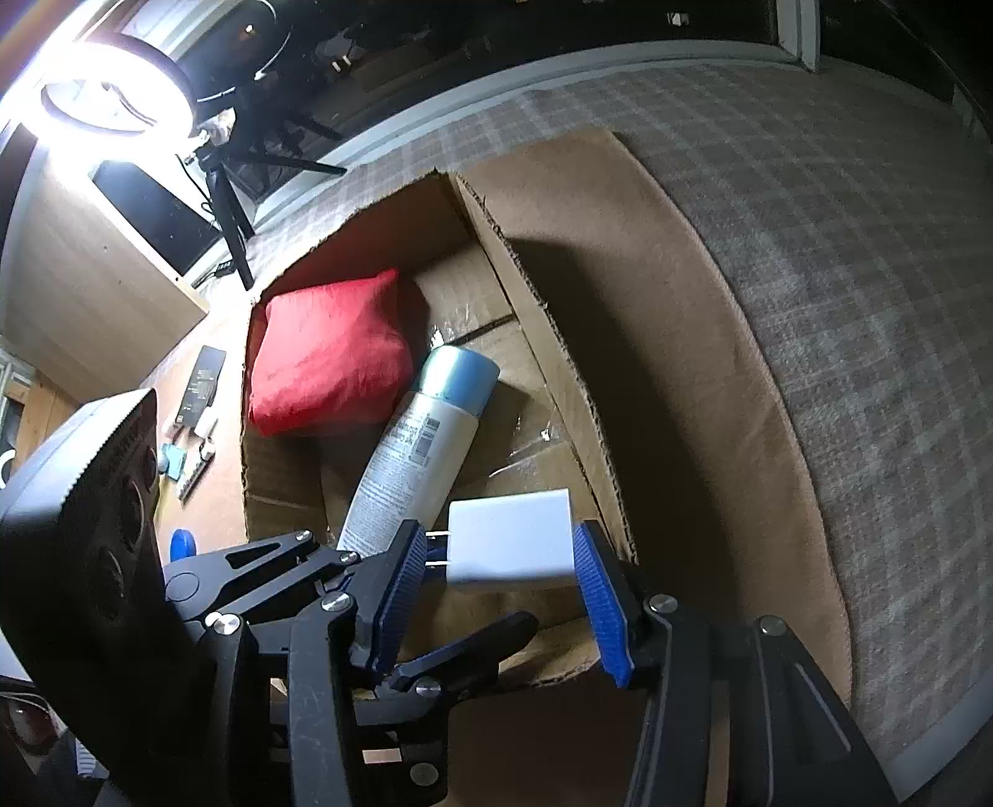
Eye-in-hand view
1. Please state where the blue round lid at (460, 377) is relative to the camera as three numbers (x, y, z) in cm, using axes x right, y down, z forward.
-1.8, -2.5, 18.2
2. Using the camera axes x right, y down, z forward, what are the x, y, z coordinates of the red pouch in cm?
-8.5, -3.6, 18.2
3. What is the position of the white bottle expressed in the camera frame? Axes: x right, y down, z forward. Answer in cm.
-3.8, 1.5, 17.3
